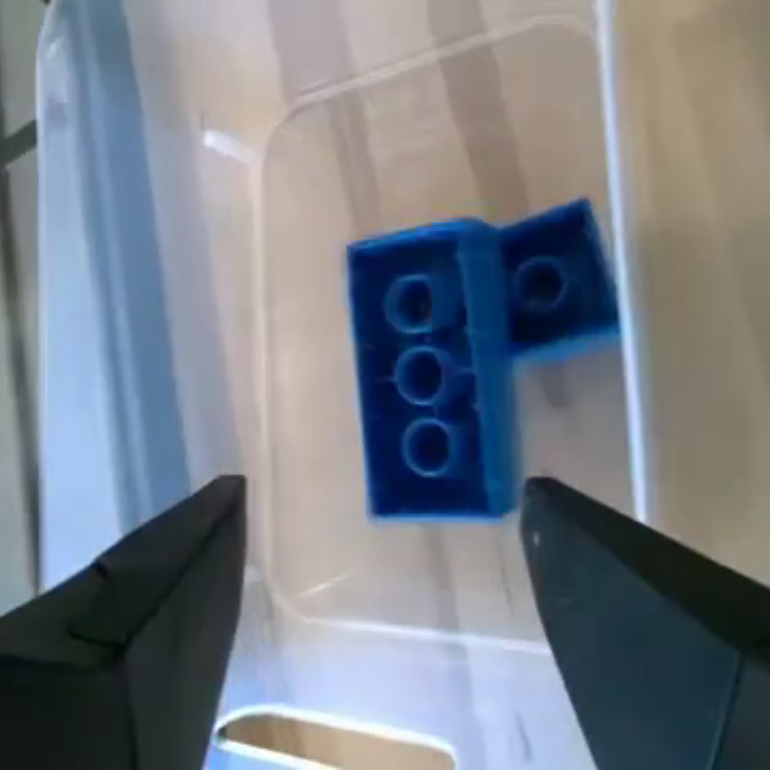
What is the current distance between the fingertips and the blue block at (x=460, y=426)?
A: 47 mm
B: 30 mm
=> A
